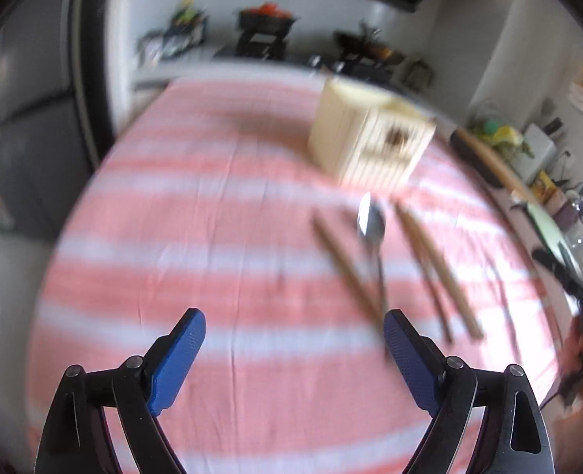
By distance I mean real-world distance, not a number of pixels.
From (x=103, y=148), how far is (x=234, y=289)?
74.4 cm

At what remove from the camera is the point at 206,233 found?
0.25m

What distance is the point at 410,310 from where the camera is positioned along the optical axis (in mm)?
239

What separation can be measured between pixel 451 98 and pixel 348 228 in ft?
3.45

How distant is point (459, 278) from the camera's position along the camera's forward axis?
0.947 feet

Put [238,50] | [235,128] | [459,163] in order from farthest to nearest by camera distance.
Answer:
[238,50], [459,163], [235,128]

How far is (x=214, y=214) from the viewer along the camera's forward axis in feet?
0.86

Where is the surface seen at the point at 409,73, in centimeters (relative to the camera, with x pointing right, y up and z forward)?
(62.0, 87.1, 96.5)

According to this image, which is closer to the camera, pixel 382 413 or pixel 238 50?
pixel 382 413

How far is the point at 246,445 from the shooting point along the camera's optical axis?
0.13 metres

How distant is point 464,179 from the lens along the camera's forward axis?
505mm

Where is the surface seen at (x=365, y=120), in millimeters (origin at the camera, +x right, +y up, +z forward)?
(93, 146, 271)

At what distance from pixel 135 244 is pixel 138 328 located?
0.09 metres

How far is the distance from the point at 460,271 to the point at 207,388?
1.168 ft

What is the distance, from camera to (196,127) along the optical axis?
1.216 ft

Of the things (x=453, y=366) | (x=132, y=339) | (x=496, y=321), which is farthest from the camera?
(x=496, y=321)

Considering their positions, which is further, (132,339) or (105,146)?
(105,146)

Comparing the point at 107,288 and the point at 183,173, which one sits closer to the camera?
the point at 107,288

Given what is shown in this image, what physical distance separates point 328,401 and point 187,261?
0.596 ft

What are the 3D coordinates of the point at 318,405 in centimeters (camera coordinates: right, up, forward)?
(2.2, -13.7, 16.3)

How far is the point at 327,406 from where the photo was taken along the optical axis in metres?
0.16

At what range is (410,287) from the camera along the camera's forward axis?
25.9cm

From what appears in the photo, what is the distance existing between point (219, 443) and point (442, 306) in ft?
0.92
